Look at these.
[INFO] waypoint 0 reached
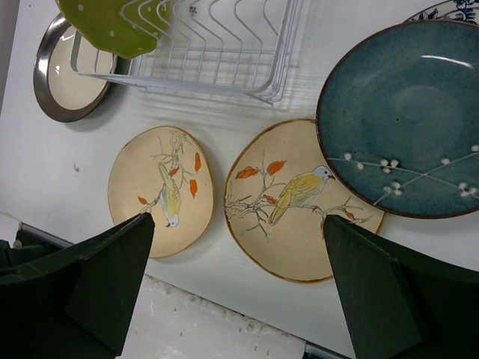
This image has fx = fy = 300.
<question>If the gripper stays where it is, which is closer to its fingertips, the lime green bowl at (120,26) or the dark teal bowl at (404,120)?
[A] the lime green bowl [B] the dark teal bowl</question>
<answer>[B] the dark teal bowl</answer>
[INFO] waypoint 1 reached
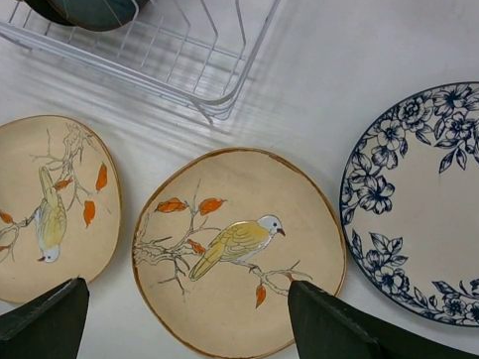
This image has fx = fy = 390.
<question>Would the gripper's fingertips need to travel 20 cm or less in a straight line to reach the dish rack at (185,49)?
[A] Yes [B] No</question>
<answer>[B] No</answer>
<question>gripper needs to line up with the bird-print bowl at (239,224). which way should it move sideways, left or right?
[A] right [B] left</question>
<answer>[A] right</answer>
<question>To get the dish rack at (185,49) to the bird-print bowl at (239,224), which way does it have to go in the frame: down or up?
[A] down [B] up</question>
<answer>[A] down</answer>
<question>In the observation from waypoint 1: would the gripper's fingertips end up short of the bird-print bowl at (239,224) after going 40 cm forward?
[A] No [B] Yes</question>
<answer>[A] No</answer>
